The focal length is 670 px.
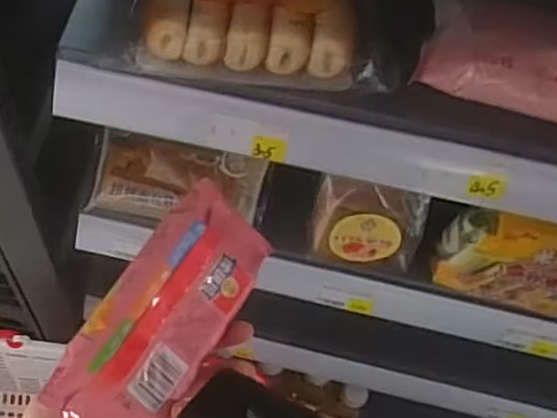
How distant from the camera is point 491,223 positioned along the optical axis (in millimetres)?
649

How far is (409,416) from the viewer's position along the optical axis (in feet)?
5.398

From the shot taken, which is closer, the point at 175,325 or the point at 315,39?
the point at 175,325

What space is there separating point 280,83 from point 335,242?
229 millimetres

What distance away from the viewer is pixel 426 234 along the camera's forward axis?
703 millimetres

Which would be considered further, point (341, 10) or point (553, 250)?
point (553, 250)

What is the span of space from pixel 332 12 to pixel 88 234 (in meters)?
0.357

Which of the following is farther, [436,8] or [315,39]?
[436,8]

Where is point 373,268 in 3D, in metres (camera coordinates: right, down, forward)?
(0.094, 0.063, 0.735)

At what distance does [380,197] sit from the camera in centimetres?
67.1

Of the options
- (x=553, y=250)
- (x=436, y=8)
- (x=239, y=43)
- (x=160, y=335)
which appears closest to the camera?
(x=160, y=335)

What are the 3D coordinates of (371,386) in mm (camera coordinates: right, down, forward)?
(133, 266, 1055)

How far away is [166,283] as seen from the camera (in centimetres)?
36.7

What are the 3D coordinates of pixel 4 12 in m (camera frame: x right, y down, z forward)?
(-0.295, -0.213, 0.688)

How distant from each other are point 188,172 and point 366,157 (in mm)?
222

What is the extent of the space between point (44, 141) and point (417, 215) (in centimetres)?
42.3

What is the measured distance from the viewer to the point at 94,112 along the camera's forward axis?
20.65 inches

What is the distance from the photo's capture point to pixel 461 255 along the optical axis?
69.0cm

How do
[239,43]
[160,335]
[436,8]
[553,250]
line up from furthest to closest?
[553,250]
[436,8]
[239,43]
[160,335]

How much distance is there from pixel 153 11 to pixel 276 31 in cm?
9.0

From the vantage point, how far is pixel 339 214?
682 mm

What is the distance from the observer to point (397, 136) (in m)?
0.533

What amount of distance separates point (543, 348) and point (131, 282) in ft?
1.745
